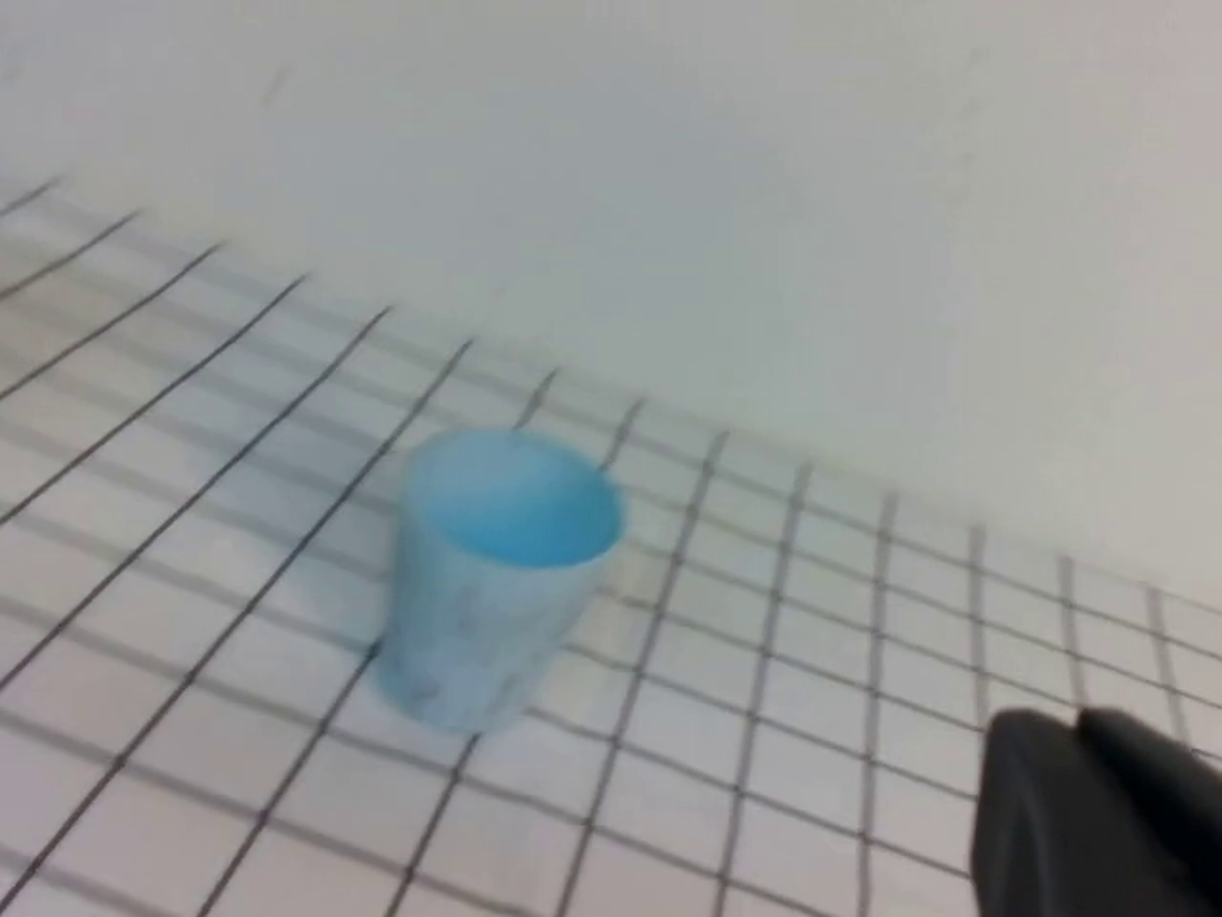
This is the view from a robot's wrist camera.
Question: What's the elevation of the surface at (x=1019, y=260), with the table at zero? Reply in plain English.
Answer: Its height is 14.0 cm.

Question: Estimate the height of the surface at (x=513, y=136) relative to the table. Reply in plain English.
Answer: It's 11.3 cm up.

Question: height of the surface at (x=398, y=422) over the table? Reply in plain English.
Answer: It's 0.0 cm up.

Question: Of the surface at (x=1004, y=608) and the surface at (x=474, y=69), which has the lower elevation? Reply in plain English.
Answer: The surface at (x=1004, y=608) is lower.

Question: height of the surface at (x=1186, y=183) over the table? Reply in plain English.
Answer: It's 19.8 cm up.

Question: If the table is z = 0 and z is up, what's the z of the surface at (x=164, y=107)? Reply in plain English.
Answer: It's 6.4 cm up.

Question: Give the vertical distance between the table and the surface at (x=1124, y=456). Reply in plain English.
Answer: It's 6.4 cm up.

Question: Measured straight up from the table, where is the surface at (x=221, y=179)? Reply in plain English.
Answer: It's 3.6 cm up.

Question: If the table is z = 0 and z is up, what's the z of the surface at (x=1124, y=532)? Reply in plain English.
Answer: Its height is 2.3 cm.

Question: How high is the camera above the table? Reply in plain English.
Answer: The camera is at 31.6 cm.

